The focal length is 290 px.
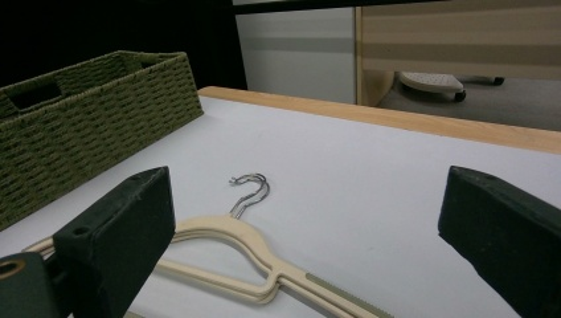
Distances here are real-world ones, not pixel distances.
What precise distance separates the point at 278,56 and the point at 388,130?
136.3 centimetres

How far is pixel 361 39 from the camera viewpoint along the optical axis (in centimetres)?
142.6

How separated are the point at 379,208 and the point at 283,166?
14.0 cm

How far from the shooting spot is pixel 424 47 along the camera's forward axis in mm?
1279

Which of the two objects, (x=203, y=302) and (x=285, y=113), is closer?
(x=203, y=302)

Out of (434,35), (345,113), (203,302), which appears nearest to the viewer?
(203,302)

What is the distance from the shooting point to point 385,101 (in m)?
1.830

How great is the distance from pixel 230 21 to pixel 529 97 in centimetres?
170.0

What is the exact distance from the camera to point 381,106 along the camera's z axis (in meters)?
1.785

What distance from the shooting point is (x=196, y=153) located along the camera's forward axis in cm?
45.7

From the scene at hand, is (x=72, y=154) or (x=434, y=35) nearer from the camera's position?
(x=72, y=154)

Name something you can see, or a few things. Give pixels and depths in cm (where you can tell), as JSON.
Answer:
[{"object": "green woven basket", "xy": [80, 125], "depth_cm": 40.9}, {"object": "white table", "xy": [369, 172], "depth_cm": 35.2}, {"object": "cream hanger", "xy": [265, 261]}]

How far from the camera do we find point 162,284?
265 mm

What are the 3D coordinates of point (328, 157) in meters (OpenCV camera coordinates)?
(0.067, -0.002, 0.393)

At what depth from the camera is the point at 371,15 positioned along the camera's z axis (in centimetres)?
133.9

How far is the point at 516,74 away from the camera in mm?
1135

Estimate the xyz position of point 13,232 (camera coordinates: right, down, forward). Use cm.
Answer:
(-33.6, 9.3, 36.1)

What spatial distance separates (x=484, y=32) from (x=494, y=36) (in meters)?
0.036
